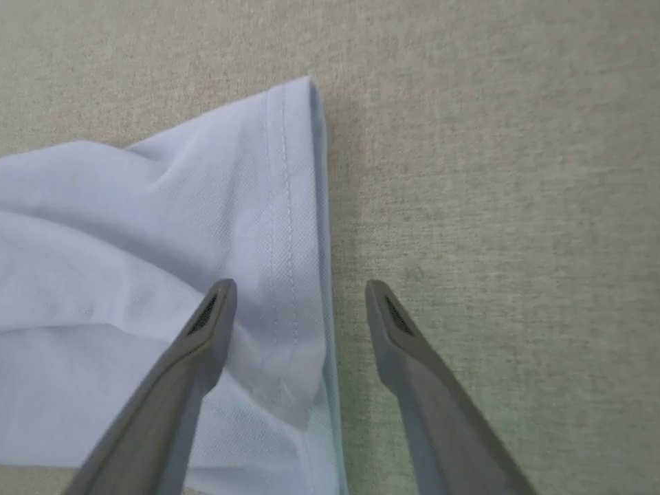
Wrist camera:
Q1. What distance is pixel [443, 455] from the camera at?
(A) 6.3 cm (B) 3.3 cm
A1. A

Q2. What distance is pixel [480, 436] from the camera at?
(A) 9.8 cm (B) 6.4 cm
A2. B

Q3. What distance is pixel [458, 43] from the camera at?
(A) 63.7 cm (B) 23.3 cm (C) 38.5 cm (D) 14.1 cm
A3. D

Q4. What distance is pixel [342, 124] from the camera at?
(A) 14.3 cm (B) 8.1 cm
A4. A

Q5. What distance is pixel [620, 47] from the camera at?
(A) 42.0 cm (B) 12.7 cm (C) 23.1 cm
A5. B

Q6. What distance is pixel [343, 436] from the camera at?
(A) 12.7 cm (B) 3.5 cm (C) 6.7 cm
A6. A

